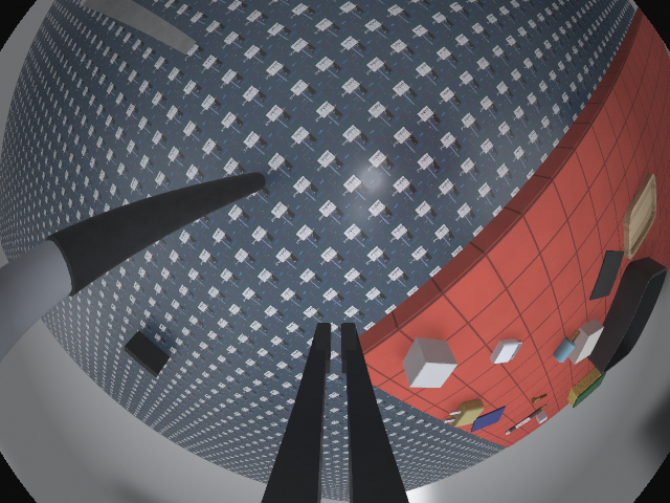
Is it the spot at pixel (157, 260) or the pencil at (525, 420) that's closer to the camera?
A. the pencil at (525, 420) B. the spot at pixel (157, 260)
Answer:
A. the pencil at (525, 420)
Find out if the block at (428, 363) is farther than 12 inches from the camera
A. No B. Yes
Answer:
A. No
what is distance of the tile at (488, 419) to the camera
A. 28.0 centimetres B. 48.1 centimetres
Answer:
A. 28.0 centimetres
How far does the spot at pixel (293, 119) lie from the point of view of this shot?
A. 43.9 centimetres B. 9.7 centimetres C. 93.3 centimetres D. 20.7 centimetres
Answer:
C. 93.3 centimetres
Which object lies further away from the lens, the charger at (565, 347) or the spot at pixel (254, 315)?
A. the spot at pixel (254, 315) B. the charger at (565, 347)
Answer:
A. the spot at pixel (254, 315)
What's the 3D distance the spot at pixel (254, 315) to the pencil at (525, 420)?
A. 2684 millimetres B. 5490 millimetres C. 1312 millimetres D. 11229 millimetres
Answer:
C. 1312 millimetres
